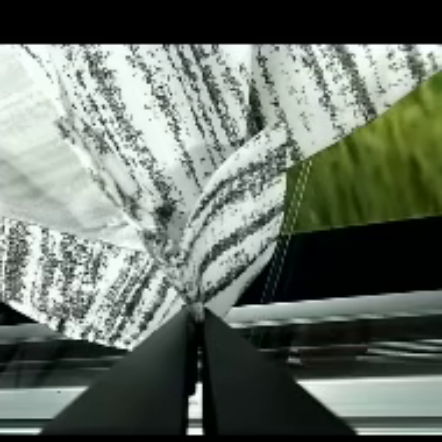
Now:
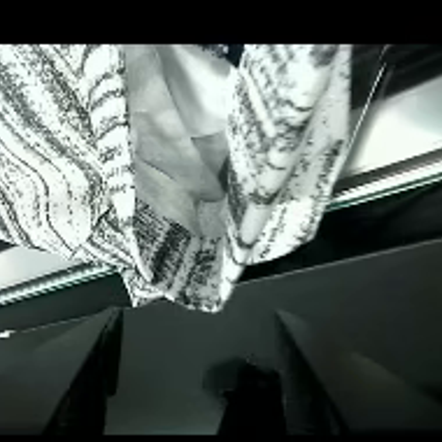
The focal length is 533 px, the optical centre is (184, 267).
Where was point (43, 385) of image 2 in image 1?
on the gripper
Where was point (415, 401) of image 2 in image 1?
on the gripper
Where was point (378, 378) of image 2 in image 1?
on the gripper
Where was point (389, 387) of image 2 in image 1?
on the gripper
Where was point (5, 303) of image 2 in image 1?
out of view
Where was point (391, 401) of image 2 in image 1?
on the gripper
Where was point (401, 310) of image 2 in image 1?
out of view
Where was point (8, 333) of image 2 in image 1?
out of view
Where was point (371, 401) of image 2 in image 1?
on the gripper
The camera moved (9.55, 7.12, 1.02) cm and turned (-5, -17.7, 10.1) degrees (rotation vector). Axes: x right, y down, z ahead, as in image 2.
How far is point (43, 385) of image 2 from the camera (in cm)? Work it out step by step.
Match in image 1: it moves with the camera, so can't triangulate
Depth ≈ 11.0 cm
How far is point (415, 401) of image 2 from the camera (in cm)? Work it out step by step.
Match in image 1: it moves with the camera, so can't triangulate
Depth ≈ 10.1 cm
